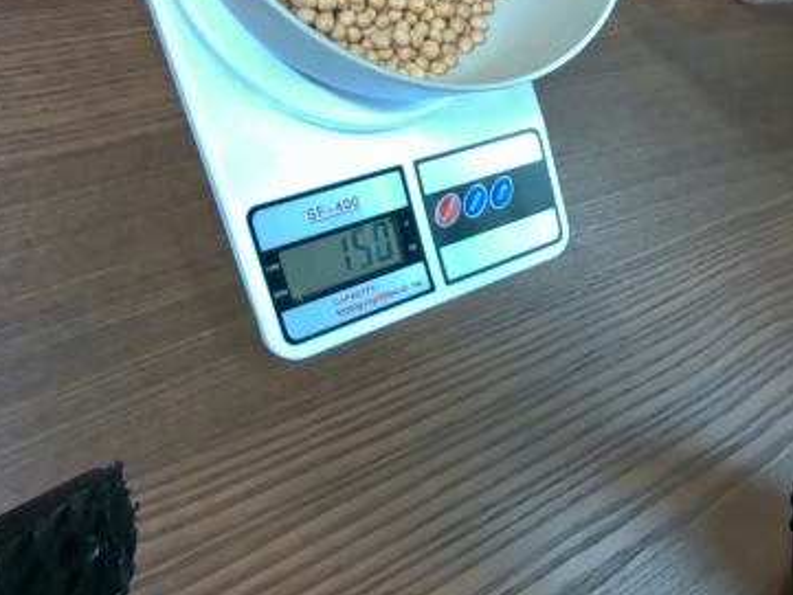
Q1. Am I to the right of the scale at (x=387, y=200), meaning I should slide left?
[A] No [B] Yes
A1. B

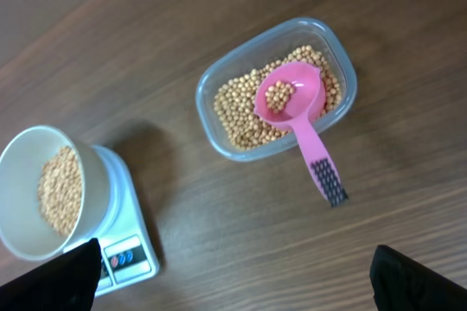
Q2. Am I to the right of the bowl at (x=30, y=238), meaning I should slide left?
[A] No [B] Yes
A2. B

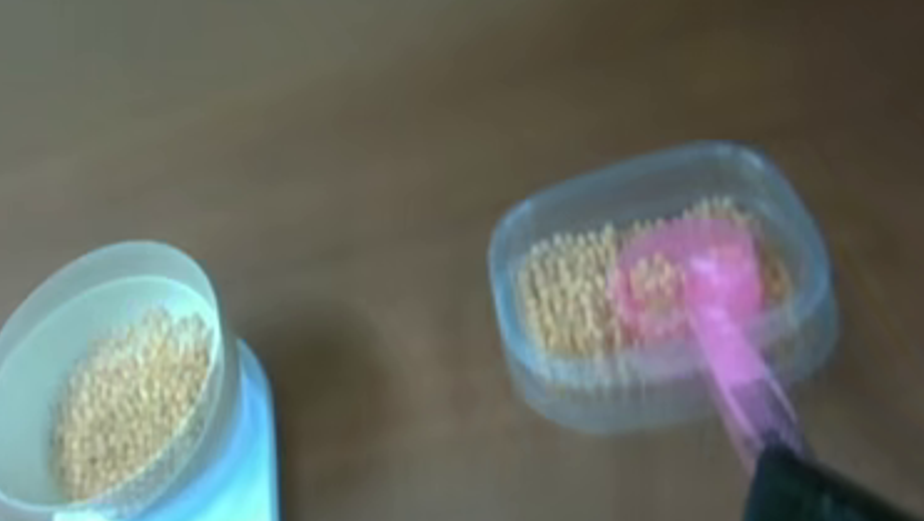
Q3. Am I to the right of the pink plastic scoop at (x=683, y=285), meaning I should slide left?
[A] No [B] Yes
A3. A

